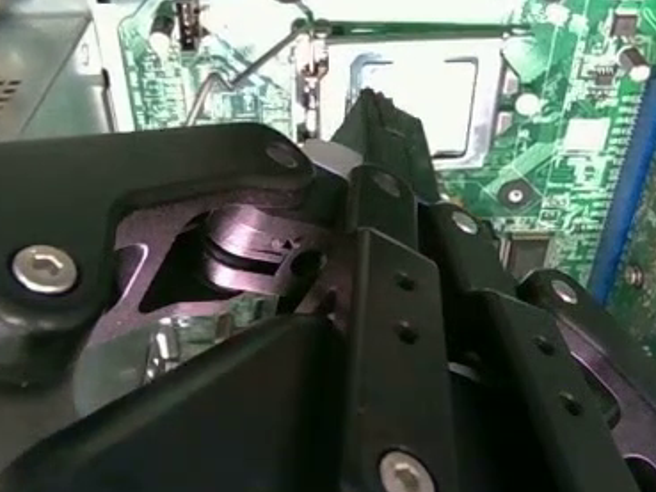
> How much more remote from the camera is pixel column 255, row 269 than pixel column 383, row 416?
It's 0.046 metres deeper.
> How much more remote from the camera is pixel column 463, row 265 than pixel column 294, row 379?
It's 0.031 metres deeper.
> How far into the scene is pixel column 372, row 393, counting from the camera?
Roughly 0.074 metres.
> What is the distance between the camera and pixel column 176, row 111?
Pixel column 176, row 111 sits about 0.215 metres away.
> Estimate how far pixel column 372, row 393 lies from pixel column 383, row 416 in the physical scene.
The distance is about 0.003 metres.
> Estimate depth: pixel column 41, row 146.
It's roughly 0.088 metres from the lens.
